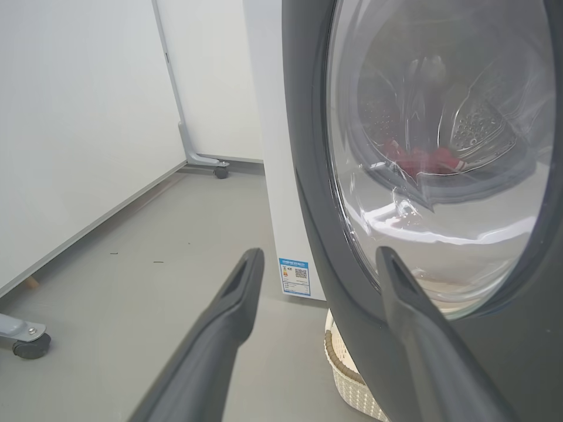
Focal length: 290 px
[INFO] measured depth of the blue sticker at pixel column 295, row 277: 23.0 in
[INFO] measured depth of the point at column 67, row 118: 29.3 in
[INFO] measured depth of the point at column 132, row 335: 23.5 in
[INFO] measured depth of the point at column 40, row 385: 20.4 in
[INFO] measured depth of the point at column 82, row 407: 19.0 in
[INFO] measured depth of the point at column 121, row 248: 32.9 in
